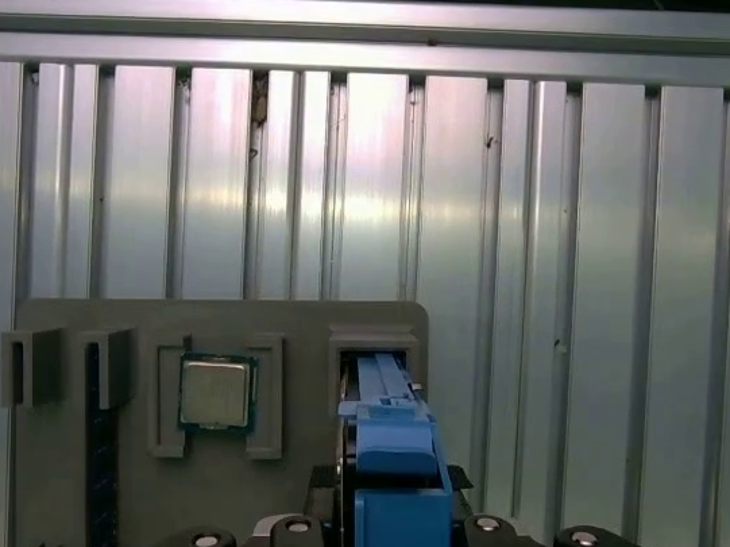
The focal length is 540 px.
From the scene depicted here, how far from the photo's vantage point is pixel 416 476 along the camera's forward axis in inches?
4.57

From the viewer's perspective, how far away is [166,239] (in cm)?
27.0

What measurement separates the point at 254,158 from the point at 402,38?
0.326 feet

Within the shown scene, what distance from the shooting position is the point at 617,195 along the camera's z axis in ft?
0.901

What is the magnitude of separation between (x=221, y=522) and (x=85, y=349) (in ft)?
0.355

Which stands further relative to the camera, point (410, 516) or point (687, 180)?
point (687, 180)

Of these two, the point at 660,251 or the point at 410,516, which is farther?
the point at 660,251

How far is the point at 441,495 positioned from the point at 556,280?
18.6 centimetres

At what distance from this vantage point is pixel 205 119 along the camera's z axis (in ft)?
0.892

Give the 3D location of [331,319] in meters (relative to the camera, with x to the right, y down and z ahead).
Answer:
(-0.017, 0.023, 0.263)

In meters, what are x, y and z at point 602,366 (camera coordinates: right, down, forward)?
(0.121, 0.047, 0.273)

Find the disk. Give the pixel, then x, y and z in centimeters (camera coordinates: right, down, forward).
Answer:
[390,484], at (0.6, 4.6, 11.6)

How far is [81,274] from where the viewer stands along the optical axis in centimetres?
27.0

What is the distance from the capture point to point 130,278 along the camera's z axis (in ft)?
0.887

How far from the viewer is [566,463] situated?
0.272 metres

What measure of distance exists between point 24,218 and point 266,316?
13.9 cm

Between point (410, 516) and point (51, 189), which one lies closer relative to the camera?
point (410, 516)

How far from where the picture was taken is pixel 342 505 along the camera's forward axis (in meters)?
0.122
